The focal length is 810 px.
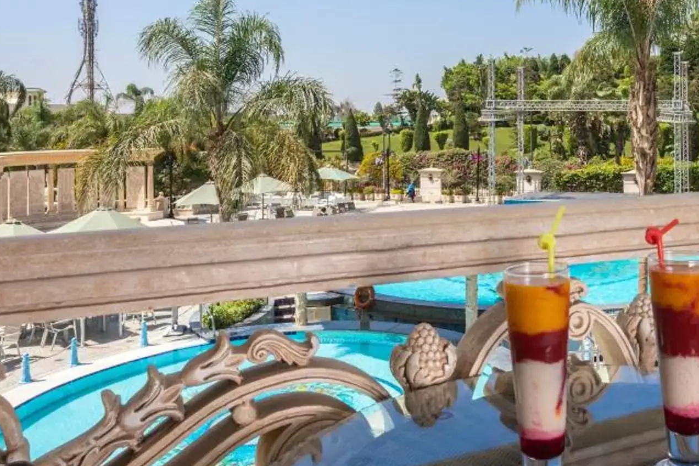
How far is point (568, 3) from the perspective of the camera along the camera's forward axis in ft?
45.5

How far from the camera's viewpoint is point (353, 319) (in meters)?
13.7

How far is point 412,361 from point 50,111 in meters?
34.5

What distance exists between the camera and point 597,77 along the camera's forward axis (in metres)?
22.1

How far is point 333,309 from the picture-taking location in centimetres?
1401

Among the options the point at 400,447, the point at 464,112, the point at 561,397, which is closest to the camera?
the point at 561,397

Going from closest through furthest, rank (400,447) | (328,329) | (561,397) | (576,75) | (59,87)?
1. (561,397)
2. (400,447)
3. (328,329)
4. (576,75)
5. (59,87)

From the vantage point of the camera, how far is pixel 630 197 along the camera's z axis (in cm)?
161

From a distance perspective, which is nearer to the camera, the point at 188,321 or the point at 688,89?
the point at 188,321

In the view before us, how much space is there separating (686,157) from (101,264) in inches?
797

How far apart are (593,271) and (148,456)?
619 inches

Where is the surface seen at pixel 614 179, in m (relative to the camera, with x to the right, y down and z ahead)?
(7.61, -1.50, 22.58)

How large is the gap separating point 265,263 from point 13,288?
13.1 inches

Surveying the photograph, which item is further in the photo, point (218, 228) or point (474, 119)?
point (474, 119)

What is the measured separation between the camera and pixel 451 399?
4.41ft

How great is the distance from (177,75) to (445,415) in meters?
14.0

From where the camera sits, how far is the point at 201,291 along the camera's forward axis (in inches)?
51.2

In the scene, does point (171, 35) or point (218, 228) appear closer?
point (218, 228)

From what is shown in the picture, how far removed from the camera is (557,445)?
3.09 feet

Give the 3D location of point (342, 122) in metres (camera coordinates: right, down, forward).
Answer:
(-0.17, -4.62, 33.97)

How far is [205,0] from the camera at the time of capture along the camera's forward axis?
1477cm

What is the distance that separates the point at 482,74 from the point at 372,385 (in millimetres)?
33012

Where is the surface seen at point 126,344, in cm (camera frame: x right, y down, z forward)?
(-277, 136, 1161)
